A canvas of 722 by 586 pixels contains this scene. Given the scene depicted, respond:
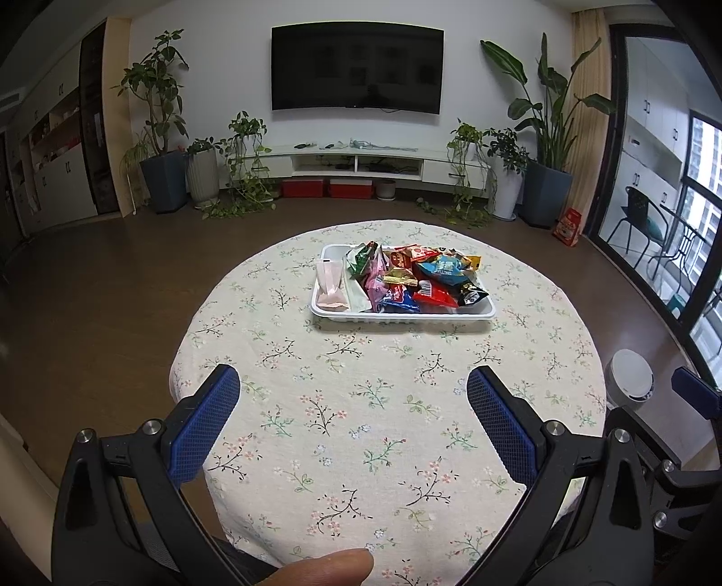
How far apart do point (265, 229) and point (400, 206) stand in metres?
1.058

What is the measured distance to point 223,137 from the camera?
1.958 metres

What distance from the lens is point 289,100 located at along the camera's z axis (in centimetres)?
178.0

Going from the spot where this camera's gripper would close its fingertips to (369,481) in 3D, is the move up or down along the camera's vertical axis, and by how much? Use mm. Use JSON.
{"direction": "down", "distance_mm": 153}

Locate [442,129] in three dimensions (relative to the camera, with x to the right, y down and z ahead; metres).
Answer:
(0.721, -1.292, 1.916)

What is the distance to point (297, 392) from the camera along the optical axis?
1.033ft

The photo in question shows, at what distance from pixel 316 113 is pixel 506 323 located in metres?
2.140

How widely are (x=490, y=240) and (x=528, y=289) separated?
1.520 metres

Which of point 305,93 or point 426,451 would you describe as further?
point 305,93

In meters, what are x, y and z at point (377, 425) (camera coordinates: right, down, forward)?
(0.027, 0.150, 0.280)

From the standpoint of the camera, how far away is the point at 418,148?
6.638 feet

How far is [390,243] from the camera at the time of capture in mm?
632

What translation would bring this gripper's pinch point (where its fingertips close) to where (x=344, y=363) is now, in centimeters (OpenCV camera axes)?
(-1.2, 6.3, 22.4)

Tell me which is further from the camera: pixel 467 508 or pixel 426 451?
pixel 426 451

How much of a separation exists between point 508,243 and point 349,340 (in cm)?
189.3

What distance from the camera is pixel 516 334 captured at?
0.394 meters

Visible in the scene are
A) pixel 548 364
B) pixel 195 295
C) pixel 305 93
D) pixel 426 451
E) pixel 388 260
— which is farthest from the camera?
pixel 305 93

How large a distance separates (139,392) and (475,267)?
3.999 feet

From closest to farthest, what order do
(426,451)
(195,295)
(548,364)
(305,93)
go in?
1. (426,451)
2. (548,364)
3. (195,295)
4. (305,93)

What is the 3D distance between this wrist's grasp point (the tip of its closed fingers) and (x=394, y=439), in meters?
0.190

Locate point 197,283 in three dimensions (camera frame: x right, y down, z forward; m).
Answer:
(-0.837, -0.028, 1.335)

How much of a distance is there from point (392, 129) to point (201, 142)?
161.5 cm

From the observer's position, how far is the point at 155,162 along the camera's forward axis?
1904 mm

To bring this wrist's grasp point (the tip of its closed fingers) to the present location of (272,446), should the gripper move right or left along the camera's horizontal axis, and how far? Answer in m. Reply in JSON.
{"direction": "left", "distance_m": 0.086}

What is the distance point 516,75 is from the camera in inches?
56.45

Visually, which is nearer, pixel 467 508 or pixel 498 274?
pixel 467 508

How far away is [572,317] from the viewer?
0.427 meters
